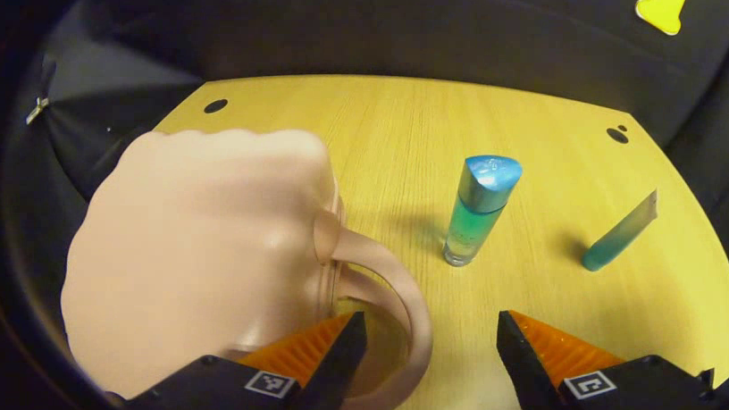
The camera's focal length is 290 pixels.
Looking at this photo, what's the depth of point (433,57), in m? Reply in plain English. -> The distance between the lens and point (433,57) is 0.492 m.
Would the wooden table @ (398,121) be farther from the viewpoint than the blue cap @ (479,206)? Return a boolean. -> True
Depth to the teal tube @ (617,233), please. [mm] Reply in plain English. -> The distance from the camera to the teal tube @ (617,233) is 205 mm.
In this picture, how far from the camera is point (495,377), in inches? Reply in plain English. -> The range from the camera to point (495,377) is 8.0 in.
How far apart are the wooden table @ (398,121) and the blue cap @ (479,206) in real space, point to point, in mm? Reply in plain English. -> In the real scene, the wooden table @ (398,121) and the blue cap @ (479,206) are separated by 306 mm, point to point.
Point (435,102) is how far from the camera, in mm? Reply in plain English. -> Along the camera's viewing axis, point (435,102) is 493 mm out.
